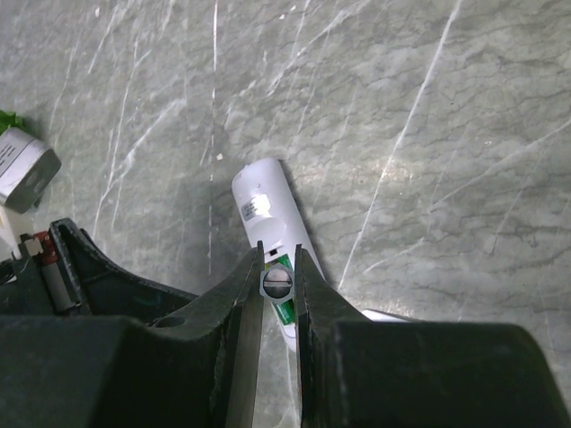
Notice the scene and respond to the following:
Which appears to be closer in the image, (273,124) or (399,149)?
(399,149)

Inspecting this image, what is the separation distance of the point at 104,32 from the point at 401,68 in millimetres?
341

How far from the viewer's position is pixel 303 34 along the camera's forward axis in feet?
0.86

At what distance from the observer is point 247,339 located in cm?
8.9

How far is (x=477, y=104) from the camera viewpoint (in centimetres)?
20.3

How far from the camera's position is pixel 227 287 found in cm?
9.8

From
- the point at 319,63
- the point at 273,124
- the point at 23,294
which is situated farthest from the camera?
the point at 273,124

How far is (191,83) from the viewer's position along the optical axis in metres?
0.32

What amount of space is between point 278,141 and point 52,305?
18.0 centimetres

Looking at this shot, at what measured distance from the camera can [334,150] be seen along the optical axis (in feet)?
0.82

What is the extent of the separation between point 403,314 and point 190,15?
31.2cm

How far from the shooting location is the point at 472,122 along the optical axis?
204 mm

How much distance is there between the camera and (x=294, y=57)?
267 mm

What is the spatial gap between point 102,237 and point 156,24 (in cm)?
22.9

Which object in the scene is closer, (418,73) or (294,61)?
(418,73)

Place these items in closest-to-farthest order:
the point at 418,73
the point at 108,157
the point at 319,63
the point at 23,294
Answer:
1. the point at 23,294
2. the point at 418,73
3. the point at 319,63
4. the point at 108,157

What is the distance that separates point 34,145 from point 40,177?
0.071 feet

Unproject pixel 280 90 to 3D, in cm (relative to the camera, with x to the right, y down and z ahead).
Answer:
(-0.4, -9.5, 27.3)

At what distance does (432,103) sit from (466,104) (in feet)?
0.06

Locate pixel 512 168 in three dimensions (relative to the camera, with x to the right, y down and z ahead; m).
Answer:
(0.127, -0.026, 0.194)

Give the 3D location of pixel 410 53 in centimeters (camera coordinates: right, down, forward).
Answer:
(8.0, -10.2, 22.3)

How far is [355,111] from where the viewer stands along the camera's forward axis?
242 mm

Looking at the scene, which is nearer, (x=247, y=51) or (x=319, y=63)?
(x=319, y=63)
